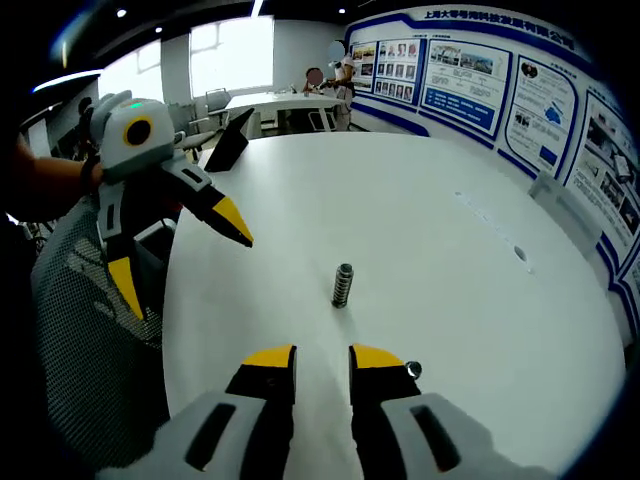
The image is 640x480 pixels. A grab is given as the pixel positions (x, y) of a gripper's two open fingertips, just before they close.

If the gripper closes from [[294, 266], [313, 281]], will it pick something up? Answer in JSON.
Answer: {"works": false, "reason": "misses"}

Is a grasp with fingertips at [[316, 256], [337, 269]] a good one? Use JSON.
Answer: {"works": false, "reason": "misses"}

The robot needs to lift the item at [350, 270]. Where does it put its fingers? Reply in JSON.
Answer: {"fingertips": [[323, 285], [359, 293]]}

